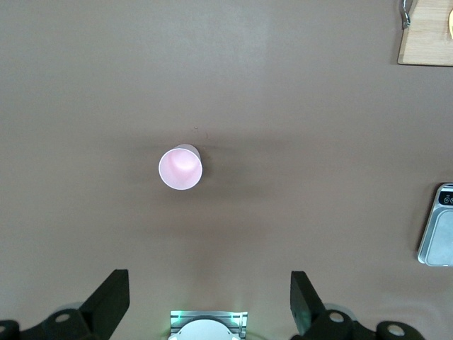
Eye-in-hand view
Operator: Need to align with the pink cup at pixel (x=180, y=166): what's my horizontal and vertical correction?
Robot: 8.8 cm to the left, 4.2 cm up
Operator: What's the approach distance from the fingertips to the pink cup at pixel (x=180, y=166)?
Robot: 39.4 cm
